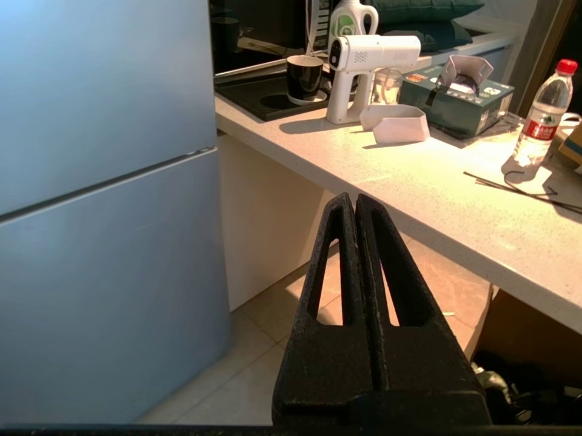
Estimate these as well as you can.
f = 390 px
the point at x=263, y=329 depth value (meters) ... 1.345
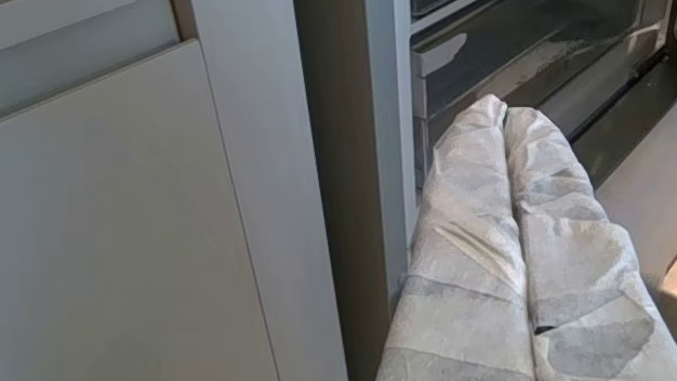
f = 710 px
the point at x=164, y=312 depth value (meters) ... 0.423
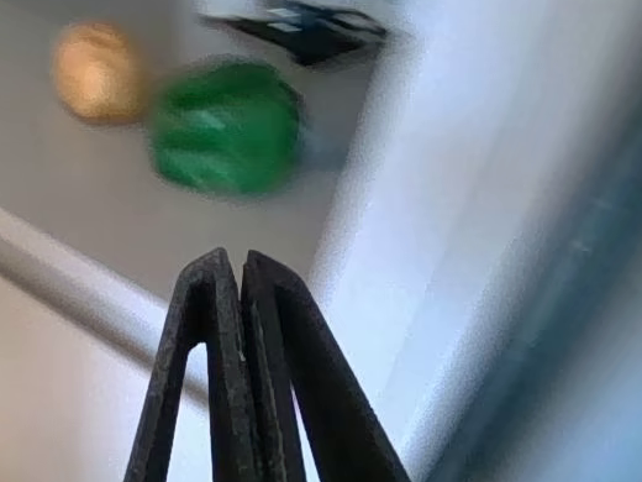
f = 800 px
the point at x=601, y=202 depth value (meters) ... 0.270
